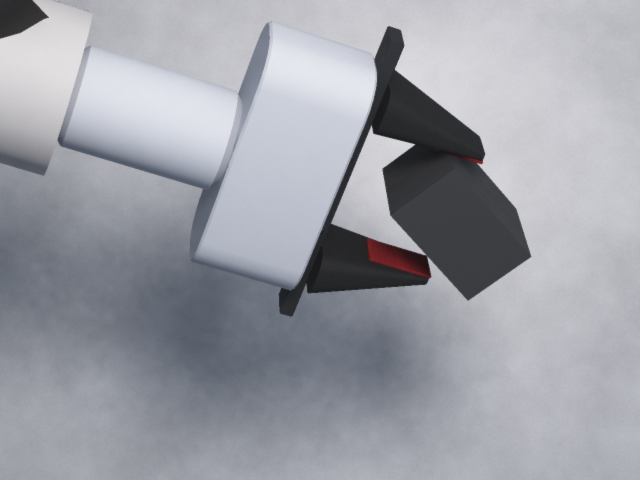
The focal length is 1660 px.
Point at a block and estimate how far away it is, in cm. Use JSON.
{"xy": [455, 217], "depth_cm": 66.4}
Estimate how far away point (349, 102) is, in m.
0.637
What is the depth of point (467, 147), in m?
0.660
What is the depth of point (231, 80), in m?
0.947
